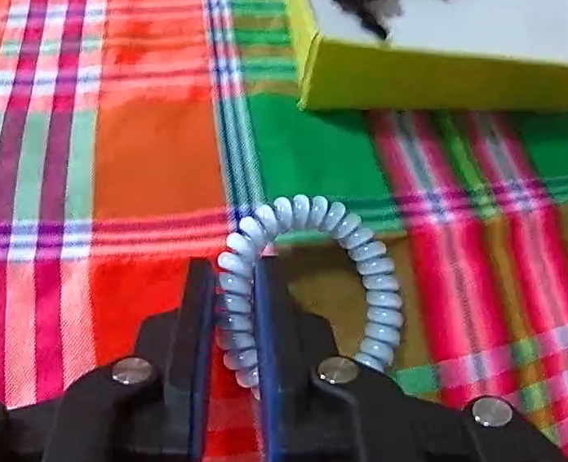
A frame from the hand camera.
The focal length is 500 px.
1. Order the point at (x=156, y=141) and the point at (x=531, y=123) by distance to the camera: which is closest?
point at (x=156, y=141)
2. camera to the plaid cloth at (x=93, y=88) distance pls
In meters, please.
0.163
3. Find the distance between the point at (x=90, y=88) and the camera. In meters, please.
0.163
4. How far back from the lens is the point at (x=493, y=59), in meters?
0.154
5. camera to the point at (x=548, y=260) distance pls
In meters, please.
0.161
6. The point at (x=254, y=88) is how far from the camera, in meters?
0.173
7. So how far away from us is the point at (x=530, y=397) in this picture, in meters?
0.140
